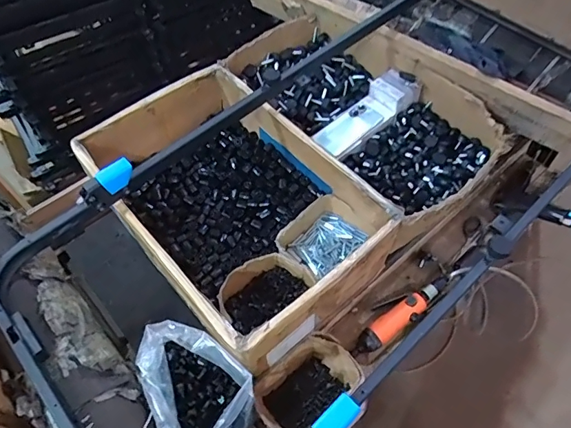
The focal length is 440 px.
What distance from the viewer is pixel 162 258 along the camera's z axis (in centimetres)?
67.8

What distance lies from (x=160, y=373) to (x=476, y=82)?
2.667 ft

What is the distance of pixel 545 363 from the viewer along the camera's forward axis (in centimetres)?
141.2

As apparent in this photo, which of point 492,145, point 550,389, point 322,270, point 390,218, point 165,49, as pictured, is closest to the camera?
point 390,218

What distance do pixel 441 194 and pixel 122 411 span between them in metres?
0.68

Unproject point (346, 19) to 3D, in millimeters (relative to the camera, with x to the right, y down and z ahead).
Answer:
(145, -462, 1056)

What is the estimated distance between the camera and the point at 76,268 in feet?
2.99

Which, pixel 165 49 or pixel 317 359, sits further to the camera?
pixel 165 49

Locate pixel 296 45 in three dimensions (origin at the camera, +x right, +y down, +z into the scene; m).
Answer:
(0.028, -0.430, 1.138)

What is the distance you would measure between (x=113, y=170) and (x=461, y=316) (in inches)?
45.81

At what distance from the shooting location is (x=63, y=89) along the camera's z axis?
6.505ft

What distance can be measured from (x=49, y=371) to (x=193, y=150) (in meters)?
0.53

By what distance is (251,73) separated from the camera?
1.06m

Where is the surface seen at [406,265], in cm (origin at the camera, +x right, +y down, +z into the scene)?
(25.2, 10.8, 92.4)

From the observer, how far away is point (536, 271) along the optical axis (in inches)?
56.86

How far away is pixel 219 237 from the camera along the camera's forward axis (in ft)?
2.91

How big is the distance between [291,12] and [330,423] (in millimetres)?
1023

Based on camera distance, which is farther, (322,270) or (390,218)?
(322,270)

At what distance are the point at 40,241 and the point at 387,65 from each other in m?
0.82

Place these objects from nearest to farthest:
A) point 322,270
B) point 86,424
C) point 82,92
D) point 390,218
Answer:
1. point 86,424
2. point 390,218
3. point 322,270
4. point 82,92

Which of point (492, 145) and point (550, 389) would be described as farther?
point (550, 389)

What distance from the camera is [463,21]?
101.8 cm

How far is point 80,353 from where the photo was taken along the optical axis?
60.3 cm
